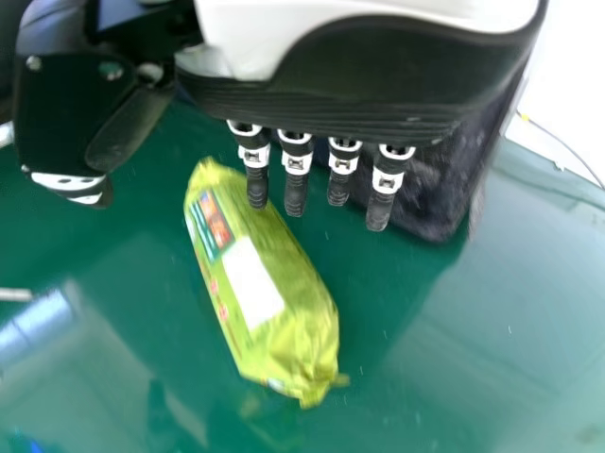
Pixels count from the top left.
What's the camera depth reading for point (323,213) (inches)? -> From where the picture was taken, point (323,213) is about 10.6 in away.
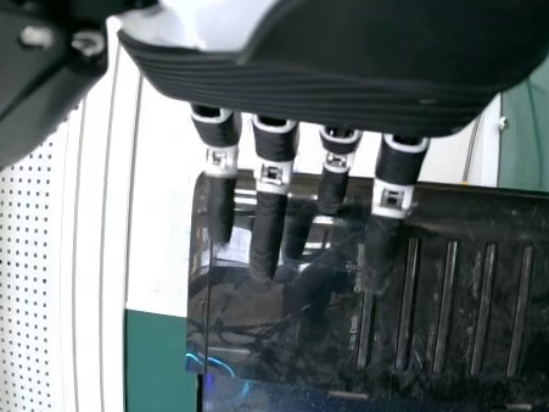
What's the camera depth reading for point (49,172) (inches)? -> From where the picture was taken, point (49,172) is about 20.6 in away.
